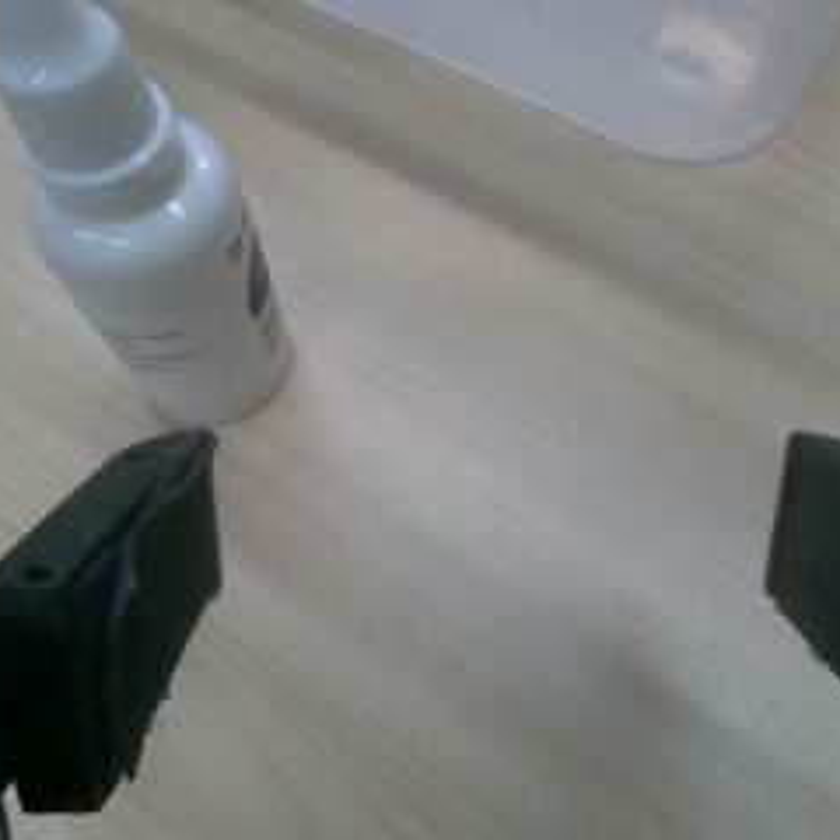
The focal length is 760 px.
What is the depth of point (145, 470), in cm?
8.2
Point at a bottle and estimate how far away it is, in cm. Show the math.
Pixel: (148, 225)
Endpoints: (37, 248), (225, 154)
Apparent span = √((225 - 37)² + (248 - 154)²) = 210 px
Physical span ≈ 2.9 cm
Distance = focal length × physical span / apparent span = 760 × 2.9 / 210 = 10.5 cm
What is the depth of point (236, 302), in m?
0.120
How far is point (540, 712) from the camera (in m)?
0.125
